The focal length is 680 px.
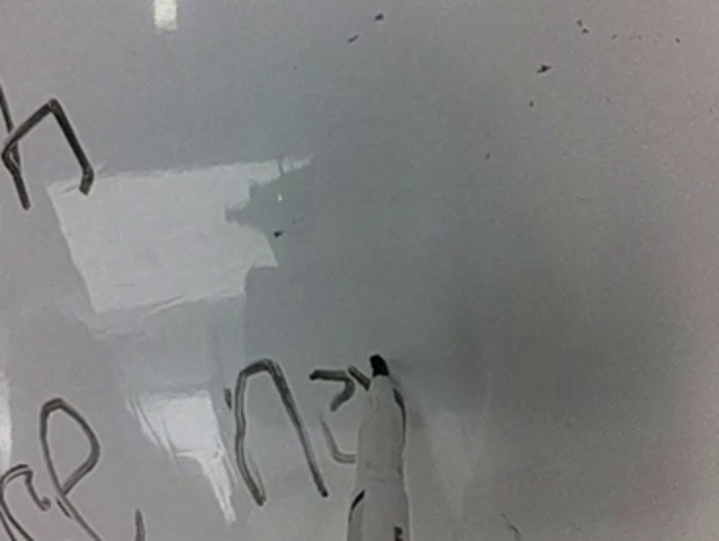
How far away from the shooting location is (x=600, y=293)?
140 millimetres

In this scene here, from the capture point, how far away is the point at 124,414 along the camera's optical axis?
0.15m

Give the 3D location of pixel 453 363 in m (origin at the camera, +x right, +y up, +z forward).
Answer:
(0.020, -0.020, 0.144)

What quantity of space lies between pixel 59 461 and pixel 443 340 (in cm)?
9.7

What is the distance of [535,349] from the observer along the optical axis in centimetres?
14.3

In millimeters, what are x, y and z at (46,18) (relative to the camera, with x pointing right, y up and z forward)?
(-67, 53, 126)

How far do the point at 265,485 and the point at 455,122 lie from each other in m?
0.09

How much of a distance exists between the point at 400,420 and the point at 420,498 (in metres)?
0.03

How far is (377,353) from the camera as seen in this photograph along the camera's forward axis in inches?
5.63

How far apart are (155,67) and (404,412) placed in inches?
3.55

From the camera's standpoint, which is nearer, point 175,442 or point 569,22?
point 569,22

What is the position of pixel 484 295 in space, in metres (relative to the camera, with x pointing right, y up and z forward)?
(0.026, -0.005, 0.140)

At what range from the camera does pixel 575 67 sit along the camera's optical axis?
0.13 meters

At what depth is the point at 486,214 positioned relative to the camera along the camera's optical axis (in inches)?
5.37

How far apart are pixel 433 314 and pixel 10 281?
9.5 cm

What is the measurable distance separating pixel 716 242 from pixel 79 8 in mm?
147

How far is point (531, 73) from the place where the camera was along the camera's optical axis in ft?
0.42

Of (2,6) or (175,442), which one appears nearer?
(2,6)

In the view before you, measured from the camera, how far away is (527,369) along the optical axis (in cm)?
14.4

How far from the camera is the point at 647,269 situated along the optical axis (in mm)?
138
